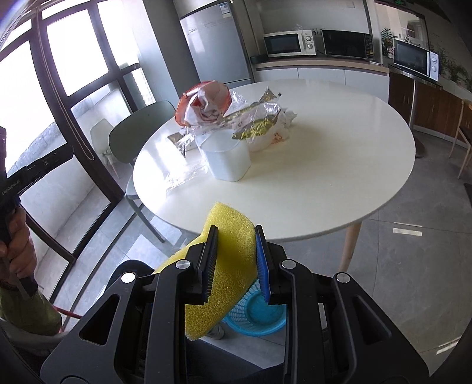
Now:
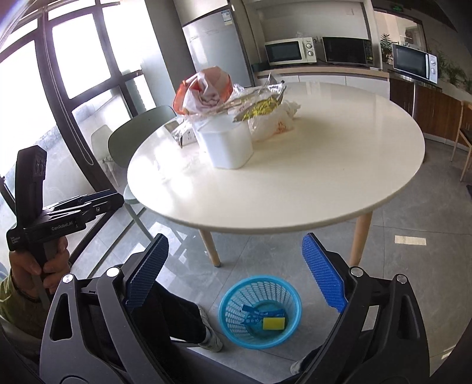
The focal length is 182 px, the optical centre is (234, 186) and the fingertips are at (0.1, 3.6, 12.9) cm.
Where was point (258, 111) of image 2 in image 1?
[255, 132]
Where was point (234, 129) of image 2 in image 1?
[233, 148]
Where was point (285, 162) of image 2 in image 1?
[279, 176]
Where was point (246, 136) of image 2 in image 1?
[245, 151]
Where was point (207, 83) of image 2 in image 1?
[207, 100]
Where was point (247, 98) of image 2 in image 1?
[246, 110]
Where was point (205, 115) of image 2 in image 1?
[206, 129]
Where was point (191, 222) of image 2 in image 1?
[197, 232]
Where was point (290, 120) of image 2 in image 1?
[286, 131]
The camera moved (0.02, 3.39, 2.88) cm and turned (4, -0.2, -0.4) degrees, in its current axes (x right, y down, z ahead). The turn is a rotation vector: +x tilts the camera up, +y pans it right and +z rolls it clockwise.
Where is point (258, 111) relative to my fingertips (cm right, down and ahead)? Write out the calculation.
Match in image 1: (255, 132)
Lens distortion: small
With the camera's turn undone = (255, 132) rotated by (-4, 0.2, 0.4) degrees = (256, 146)
Parallax in y = 146 - 111 = 35 px
Pixels from centre = 146 - 186 = -40 px
Depth = (focal length * move down - pixels from centre * move ahead) / parallax = (182 * 3.39 - (-40) * 2.88) / 35 = (616.98 - (-115.2)) / 35 = 732.18 / 35 = 20.9 cm
Right of the camera: about 2.9 cm
Down from the camera: about -9.2 cm
From the fingertips = (right, down, depth) - fingertips = (2.9, -9.2, 20.9) - (0.1, 3.6, 12.9) = (2.8, -12.8, 8.0) cm
Would the fingertips close on that exact spot? no
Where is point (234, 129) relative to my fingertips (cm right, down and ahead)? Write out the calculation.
Match in image 1: (233, 148)
Lens distortion: small
With the camera's turn undone = (233, 148) rotated by (-4, 0.2, 0.4) degrees = (234, 161)
Parallax in y = 161 - 129 = 32 px
Pixels from centre = 161 - 186 = -25 px
Depth = (focal length * move down - pixels from centre * move ahead) / parallax = (182 * 3.39 - (-25) * 2.88) / 32 = (616.98 - (-72)) / 32 = 688.98 / 32 = 21.5 cm
Right of the camera: about -0.1 cm
Down from the camera: about -7.0 cm
From the fingertips = (right, down, depth) - fingertips = (-0.1, -7.0, 21.5) - (0.1, 3.6, 12.9) = (-0.2, -10.6, 8.6) cm
Would the fingertips close on that exact spot? no
